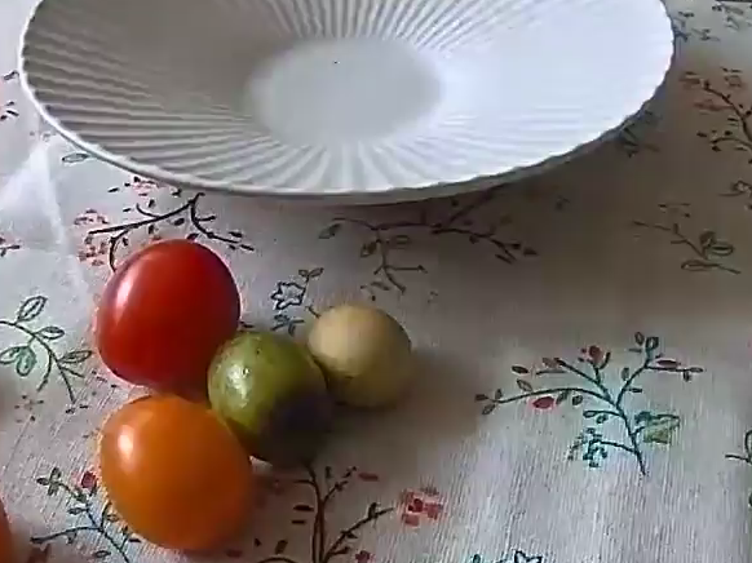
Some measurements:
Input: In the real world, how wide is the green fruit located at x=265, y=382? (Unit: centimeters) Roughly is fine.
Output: 3
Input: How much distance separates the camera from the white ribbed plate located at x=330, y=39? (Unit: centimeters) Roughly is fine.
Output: 33
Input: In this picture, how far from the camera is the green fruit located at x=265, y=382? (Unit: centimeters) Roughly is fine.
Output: 21
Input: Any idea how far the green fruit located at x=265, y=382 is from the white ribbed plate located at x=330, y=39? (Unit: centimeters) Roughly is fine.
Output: 17
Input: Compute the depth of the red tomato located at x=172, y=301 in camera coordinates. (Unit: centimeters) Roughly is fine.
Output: 22
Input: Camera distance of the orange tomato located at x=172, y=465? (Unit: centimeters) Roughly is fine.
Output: 19
